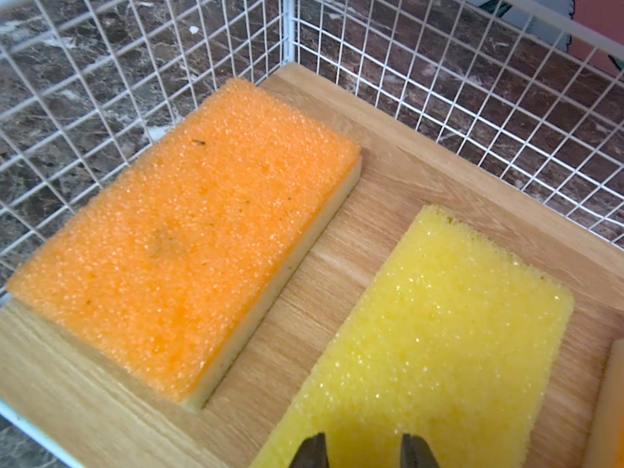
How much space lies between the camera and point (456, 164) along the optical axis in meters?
0.180

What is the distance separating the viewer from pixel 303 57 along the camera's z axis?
0.701 feet

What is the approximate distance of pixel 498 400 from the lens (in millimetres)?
103

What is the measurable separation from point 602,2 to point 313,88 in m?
0.258

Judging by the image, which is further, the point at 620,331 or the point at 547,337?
the point at 620,331

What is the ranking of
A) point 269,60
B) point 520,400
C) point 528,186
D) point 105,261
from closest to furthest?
point 520,400, point 105,261, point 528,186, point 269,60

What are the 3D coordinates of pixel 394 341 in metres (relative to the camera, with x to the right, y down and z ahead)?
(0.028, 0.034, 0.112)

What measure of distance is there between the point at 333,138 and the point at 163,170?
70 millimetres

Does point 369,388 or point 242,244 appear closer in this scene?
point 369,388

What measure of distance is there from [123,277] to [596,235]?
0.697ft

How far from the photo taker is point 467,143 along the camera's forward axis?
0.181 meters

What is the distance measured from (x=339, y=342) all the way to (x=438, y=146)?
0.400 feet

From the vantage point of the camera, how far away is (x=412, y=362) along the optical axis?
0.355ft

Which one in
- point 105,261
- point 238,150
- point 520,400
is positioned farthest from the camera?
point 238,150

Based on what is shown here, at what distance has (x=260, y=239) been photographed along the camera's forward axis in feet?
0.430

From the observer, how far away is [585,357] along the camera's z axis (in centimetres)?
13.1

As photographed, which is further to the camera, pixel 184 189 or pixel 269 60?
pixel 269 60

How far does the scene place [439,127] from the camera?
0.607 feet

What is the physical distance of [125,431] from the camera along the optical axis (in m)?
0.118

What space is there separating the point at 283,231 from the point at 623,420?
138 millimetres

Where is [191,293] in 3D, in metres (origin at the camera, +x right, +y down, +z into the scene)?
(-0.039, 0.019, 0.121)

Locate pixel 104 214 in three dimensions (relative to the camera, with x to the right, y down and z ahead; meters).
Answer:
(-0.072, -0.006, 0.134)
